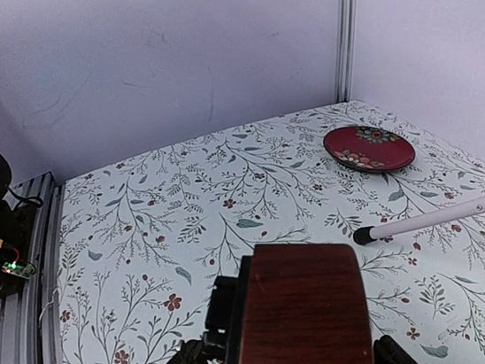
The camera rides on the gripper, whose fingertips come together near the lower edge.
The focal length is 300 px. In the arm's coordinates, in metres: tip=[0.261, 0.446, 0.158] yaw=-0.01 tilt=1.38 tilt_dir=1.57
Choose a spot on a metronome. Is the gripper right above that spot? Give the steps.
Metronome: pixel (305, 325)
Going straight down, the gripper lands at: (288, 353)
Offset right in the image ≈ 0.004 m
Offset up in the image ≈ -0.016 m (measured in the arm's xy plane; from this camera angle, the point appears above the landing spot)
Image right, in the arm's axes = (cos(yaw), sin(yaw)) = (cos(-0.01), sin(-0.01)) = (1.000, -0.010)
Image up, in the arm's axes = (-sin(yaw), cos(yaw)) = (0.010, 1.000)
Move = offset right * image right + offset up * image up = 0.004 * (1.000, -0.010) + (-0.016) * (0.010, 1.000) = (0.004, -0.016) m
Target = tip + move = (0.261, 0.446) + (0.004, -0.016) = (0.265, 0.430) m
Distance to move = sqrt(0.004^2 + (-0.016)^2) = 0.016 m
Lined up (within 0.02 m)? 0.016 < 0.02, so yes
